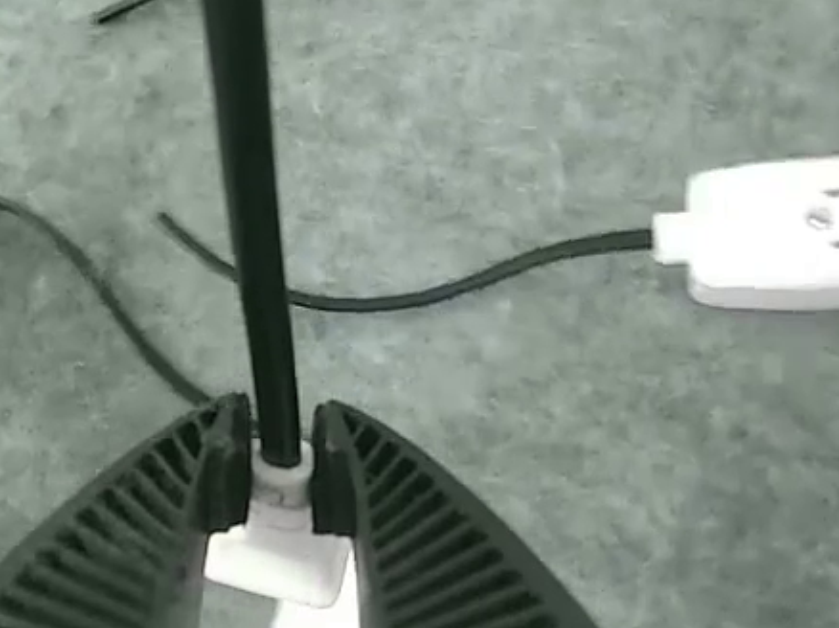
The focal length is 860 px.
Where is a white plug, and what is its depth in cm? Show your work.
Location: (816, 232)
Opposite edges: (794, 162), (798, 309)
Apparent size = sqrt((798 - 794)^2 + (309 - 162)^2) = 147 px
True size: about 3.2 cm
Distance from the camera = focal length * true size / apparent size = 860 * 3.2 / 147 = 18.7 cm
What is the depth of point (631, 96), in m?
0.224
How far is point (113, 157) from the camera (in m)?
0.251
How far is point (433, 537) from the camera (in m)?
0.102
